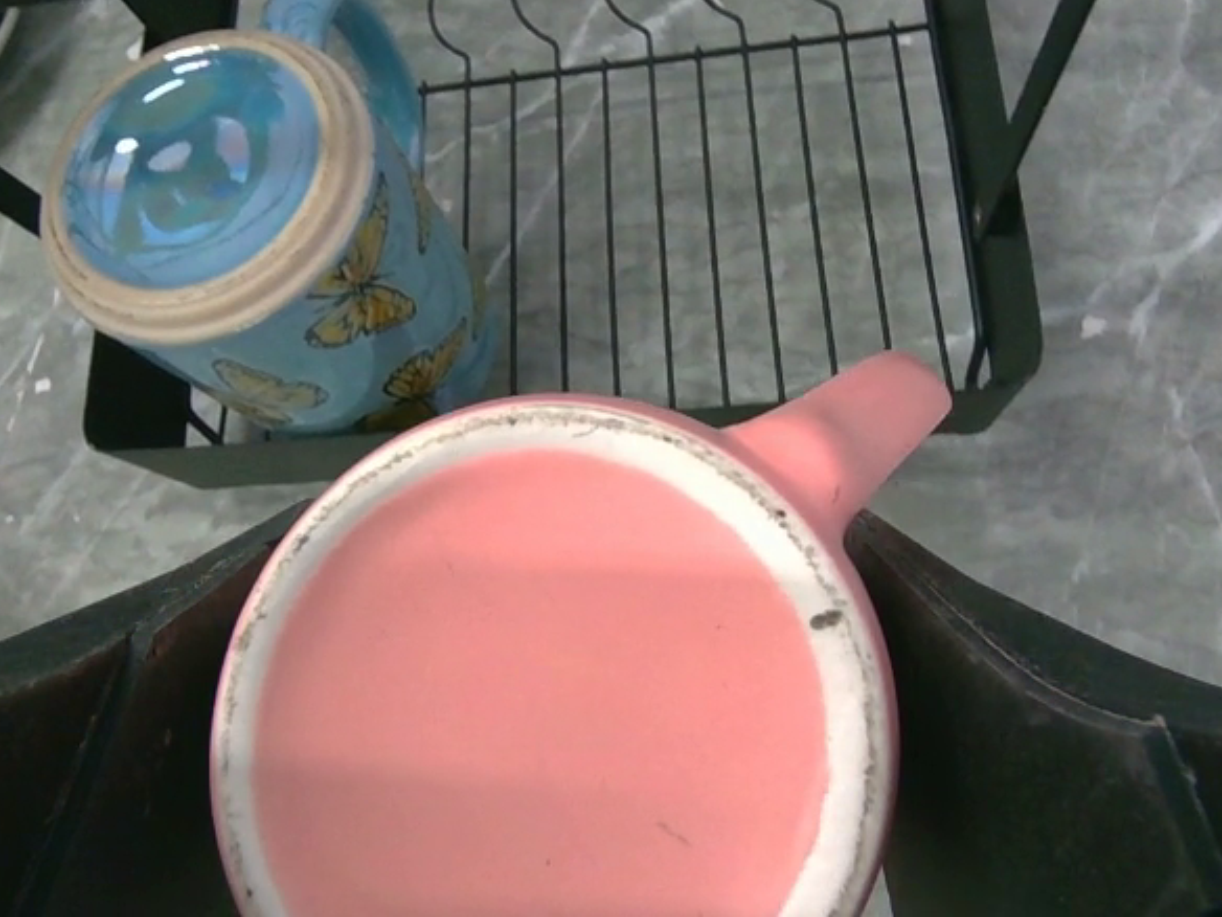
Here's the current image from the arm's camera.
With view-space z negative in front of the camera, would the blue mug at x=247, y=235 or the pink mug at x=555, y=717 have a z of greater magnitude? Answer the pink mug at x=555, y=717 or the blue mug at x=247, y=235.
the blue mug

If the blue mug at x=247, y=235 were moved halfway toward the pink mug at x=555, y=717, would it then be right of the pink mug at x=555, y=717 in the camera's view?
no

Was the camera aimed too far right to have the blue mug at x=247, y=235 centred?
yes

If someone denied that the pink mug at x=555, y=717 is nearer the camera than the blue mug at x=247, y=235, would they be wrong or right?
wrong

